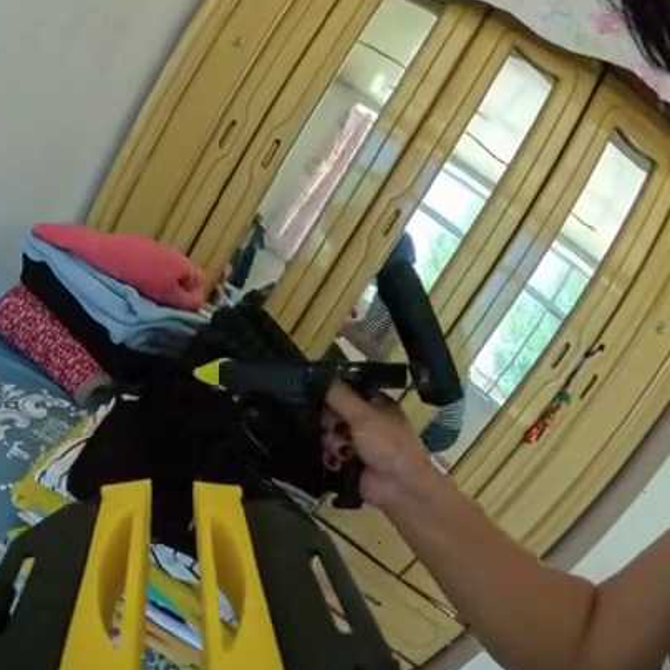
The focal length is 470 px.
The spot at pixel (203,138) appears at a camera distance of 1.55 meters.
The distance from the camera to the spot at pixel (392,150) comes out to 1.59 meters.
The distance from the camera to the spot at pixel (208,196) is 1.56 meters.
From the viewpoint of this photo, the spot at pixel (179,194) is 1.56 meters away.
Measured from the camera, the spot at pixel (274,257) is 1.62 meters away.
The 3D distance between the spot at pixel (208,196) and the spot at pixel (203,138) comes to 0.21 meters.
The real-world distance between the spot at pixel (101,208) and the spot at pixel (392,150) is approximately 1.01 meters.
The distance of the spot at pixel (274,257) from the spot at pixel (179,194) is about 0.38 meters.
